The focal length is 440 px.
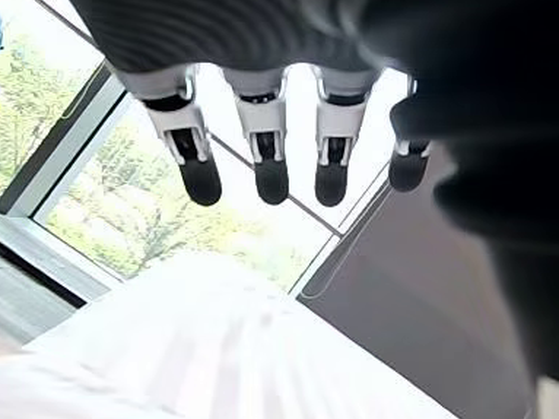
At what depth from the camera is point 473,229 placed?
0.067 m

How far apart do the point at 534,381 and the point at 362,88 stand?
0.085 metres

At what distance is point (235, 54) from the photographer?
0.311 ft

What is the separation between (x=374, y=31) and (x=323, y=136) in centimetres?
9.8

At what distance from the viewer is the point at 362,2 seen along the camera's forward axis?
2.57 inches

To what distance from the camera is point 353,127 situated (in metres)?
0.157

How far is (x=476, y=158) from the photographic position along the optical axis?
6.4cm

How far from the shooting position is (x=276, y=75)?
11.2 centimetres

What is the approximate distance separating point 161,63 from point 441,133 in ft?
0.203

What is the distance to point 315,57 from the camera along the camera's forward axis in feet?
0.328

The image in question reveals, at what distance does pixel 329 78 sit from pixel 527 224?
73 millimetres

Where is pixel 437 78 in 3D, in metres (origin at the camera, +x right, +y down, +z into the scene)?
(0.023, -0.019, 0.064)

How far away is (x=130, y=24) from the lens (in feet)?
0.294

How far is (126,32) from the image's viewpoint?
9.2cm

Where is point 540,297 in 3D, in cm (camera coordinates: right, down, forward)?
(3.8, 1.3, 6.3)

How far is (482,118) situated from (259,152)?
0.395ft

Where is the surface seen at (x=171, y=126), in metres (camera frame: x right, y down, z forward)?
(-0.033, -0.025, 0.138)
